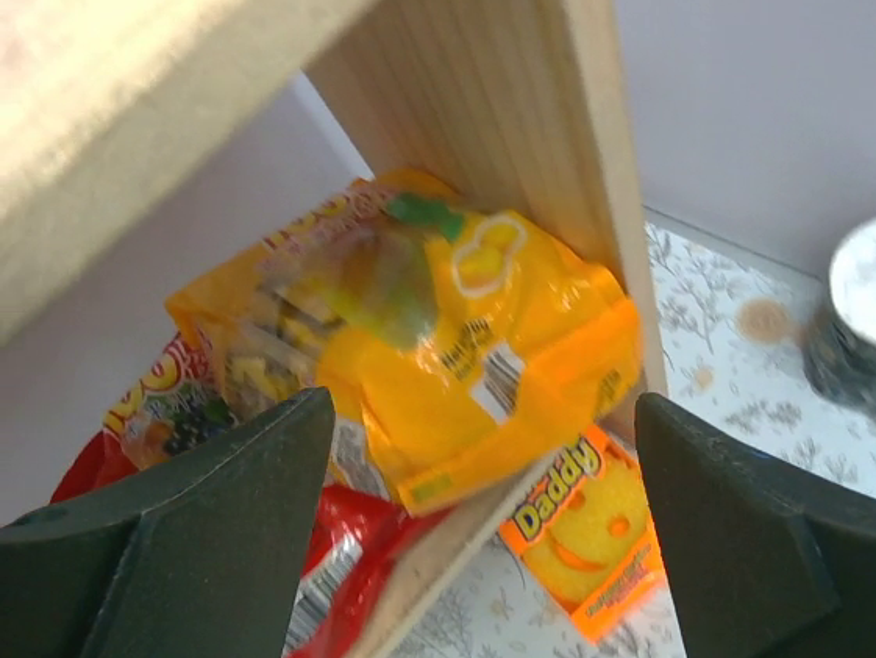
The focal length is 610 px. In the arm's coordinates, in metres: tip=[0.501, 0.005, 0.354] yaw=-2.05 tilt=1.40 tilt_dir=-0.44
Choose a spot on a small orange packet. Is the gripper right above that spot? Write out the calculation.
Small orange packet: at (581, 532)
Going straight down, the gripper lands at: (600, 576)
Error right in the picture: about -0.010 m
Error up in the picture: about 0.028 m
Picture right, in the arm's axes = (cos(yaw), sin(yaw)) = (cos(-2.05), sin(-2.05)) = (-0.461, -0.887)
Picture up, in the arm's axes = (-sin(yaw), cos(yaw)) = (0.887, -0.461)
Move = error right * picture right + error up * picture up = -0.010 * (-0.461, -0.887) + 0.028 * (0.887, -0.461) = (0.029, -0.004) m
New position = tip + move = (0.501, 0.005) + (0.029, -0.004) = (0.530, 0.001) m
Distance to move = sqrt(0.029^2 + (-0.004)^2) = 0.029 m
Lined up (within 0.02 m)? 0.029 >= 0.02, so no
